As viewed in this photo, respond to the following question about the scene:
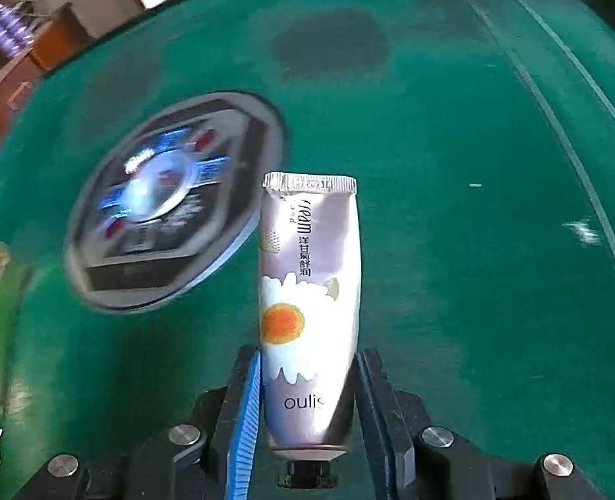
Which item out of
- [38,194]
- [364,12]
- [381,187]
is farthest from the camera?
[38,194]

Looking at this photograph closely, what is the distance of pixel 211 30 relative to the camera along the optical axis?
40.0 centimetres

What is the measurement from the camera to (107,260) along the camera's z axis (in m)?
0.258

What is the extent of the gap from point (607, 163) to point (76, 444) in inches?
13.49

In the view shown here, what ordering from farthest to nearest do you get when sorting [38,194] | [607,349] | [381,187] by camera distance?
[38,194] → [381,187] → [607,349]

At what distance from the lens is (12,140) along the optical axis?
0.492m

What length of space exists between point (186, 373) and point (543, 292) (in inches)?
6.95

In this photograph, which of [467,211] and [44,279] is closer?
[467,211]

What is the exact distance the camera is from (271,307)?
108mm

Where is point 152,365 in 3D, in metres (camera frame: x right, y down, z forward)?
(-0.085, 0.063, 0.205)

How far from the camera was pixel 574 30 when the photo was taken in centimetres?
22.9

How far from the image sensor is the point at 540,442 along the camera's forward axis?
12.6 centimetres

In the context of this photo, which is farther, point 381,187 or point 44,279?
point 44,279

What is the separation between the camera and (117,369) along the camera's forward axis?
0.691 ft

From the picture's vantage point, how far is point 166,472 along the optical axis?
0.064 metres

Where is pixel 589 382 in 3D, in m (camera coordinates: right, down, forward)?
(0.115, 0.054, 0.129)

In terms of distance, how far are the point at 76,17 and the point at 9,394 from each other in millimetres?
1763

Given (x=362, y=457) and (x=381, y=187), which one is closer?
(x=362, y=457)

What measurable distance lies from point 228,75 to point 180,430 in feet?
1.048

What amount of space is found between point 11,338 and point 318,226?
0.295 m

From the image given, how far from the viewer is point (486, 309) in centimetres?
16.2

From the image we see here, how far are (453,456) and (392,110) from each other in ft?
0.708

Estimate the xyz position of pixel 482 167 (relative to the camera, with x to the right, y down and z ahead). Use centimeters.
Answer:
(9.3, -4.4, 19.8)
